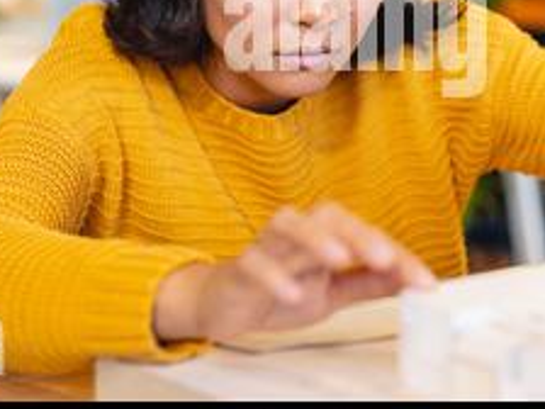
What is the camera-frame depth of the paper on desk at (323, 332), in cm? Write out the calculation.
Opposite edges: (221, 345), (400, 312)
True size across the view ≈ 11.7 cm
Apparent size = √((400 − 221)² + (345 − 312)²) = 182 px
Focal length ≈ 1350 px
Depth = focal length × true size ÷ apparent size = 1350 × 11.7 ÷ 182 = 86.8 cm
